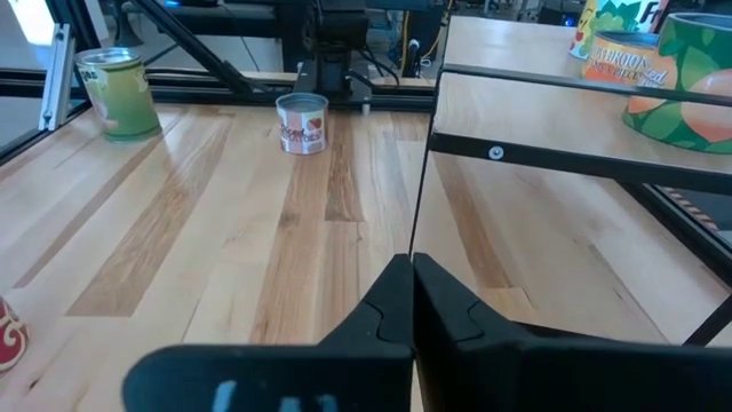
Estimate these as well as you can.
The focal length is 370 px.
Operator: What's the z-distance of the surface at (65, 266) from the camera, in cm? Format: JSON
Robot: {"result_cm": 29.8}
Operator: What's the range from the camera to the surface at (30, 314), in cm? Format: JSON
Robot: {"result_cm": 26.0}
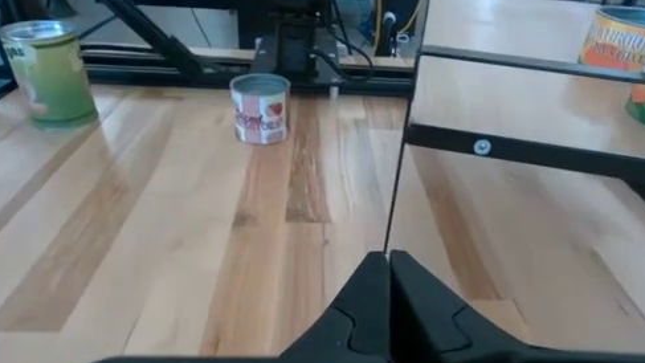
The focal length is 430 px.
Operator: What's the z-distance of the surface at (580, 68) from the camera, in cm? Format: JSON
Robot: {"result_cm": 17.5}
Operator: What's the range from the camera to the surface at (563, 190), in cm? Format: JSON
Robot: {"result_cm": 42.8}
